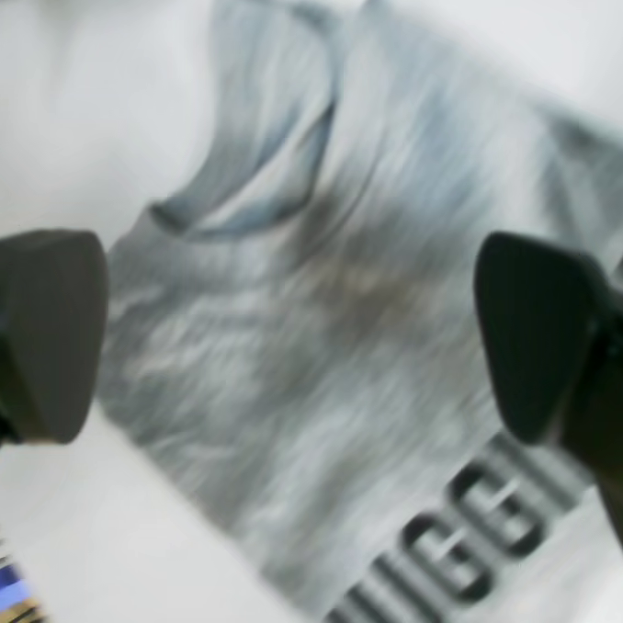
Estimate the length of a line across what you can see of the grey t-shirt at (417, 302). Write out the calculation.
Physical size ≈ 25.8 cm
Edge pixels: (262, 571), (536, 98)
Apparent size = sqrt((536 - 262)^2 + (571 - 98)^2) = 547 px
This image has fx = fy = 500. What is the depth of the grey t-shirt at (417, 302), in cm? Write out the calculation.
Distance from the camera = focal length * physical size / apparent size = 500 * 25.8 / 547 = 23.6 cm
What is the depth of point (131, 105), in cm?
28.8
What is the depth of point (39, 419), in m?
0.074
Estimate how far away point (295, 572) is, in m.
0.230
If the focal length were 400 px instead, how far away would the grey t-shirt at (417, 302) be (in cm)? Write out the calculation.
Distance from the camera = focal length * physical size / apparent size = 400 * 25.8 / 547 = 18.9 cm
